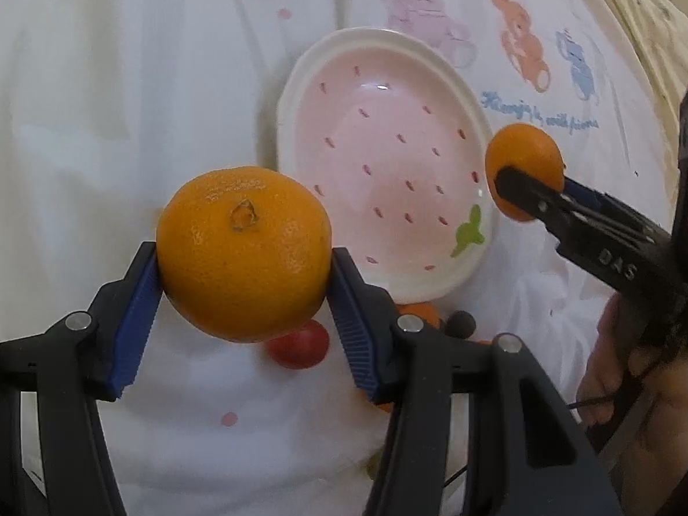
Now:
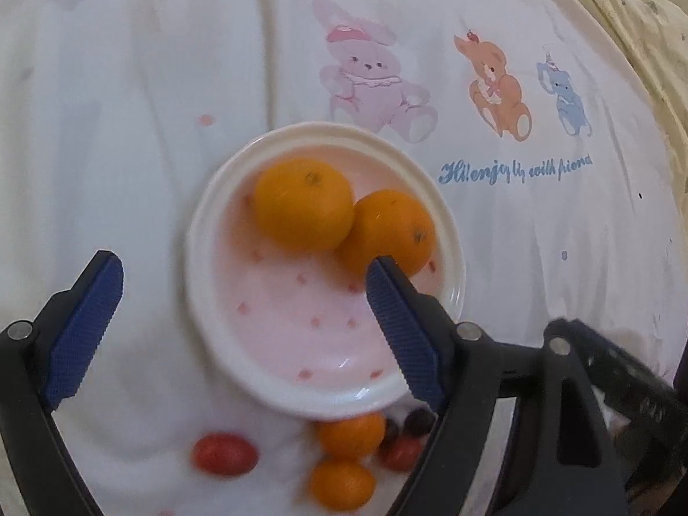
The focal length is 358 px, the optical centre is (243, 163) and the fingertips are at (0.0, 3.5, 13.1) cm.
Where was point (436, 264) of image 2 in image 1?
[478, 174]
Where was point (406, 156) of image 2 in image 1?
[455, 75]
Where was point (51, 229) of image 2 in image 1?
[140, 88]
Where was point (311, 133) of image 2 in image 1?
[380, 38]
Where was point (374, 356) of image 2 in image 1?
[427, 252]
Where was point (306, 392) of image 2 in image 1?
[376, 275]
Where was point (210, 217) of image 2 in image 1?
[296, 95]
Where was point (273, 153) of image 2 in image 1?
[348, 49]
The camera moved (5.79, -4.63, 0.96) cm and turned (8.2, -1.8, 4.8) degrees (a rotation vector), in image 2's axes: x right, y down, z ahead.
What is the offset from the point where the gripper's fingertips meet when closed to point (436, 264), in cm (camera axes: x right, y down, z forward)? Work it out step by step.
Same point in image 1: (478, 174)
Lens distortion: too large to triangulate
Depth by eye ≈ 23.3 cm
Right of the camera ≈ 14.4 cm
Down from the camera ≈ 7.6 cm
Offset = (right, down, depth) - fingertips = (14.4, 7.6, 23.3) - (0.0, 3.5, 13.1) = (14.4, 4.1, 10.2) cm
Between the fingers? no
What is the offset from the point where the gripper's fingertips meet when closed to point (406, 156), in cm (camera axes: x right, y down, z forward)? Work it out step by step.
Same point in image 1: (455, 75)
Lens distortion: too large to triangulate
Depth by eye ≈ 25.4 cm
Right of the camera ≈ 12.4 cm
Down from the camera ≈ -0.5 cm
Offset = (right, down, depth) - fingertips = (12.4, -0.5, 25.4) - (0.0, 3.5, 13.1) = (12.4, -4.0, 12.3) cm
Between the fingers? no
